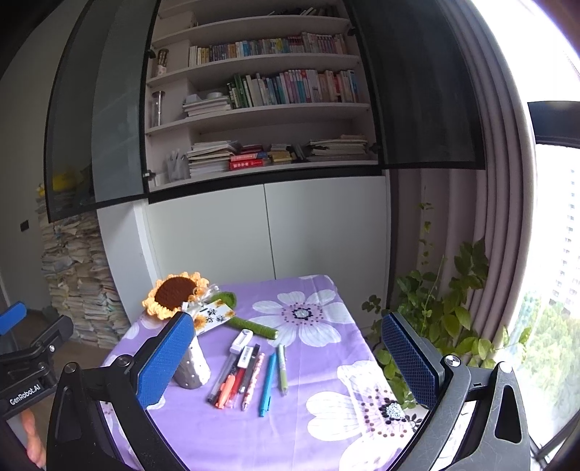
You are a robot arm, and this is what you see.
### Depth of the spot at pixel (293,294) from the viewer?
618 millimetres.

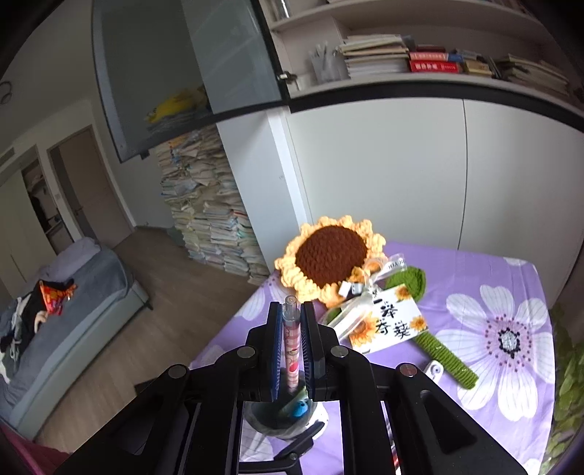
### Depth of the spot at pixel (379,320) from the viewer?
284 millimetres.

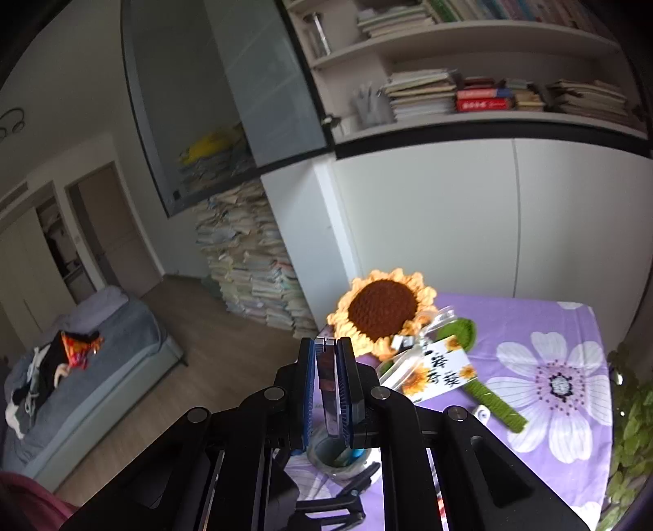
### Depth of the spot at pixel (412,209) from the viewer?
642 millimetres.

